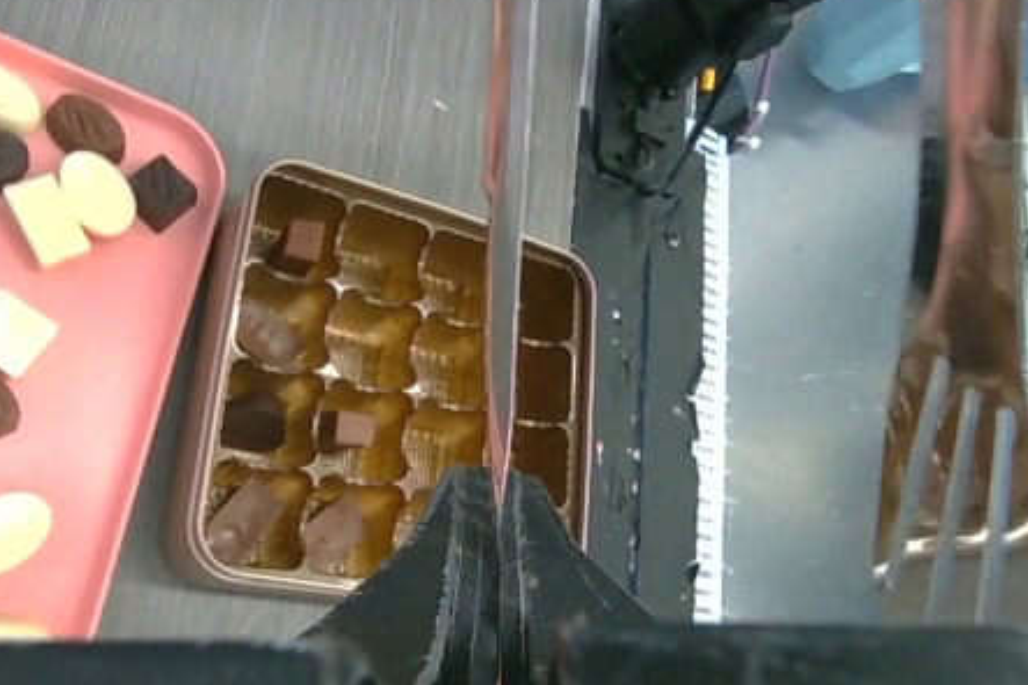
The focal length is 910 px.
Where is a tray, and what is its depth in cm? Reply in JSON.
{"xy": [388, 309], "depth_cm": 45.5}
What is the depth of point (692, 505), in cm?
55.5
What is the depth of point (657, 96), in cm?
60.4
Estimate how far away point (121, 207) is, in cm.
39.6
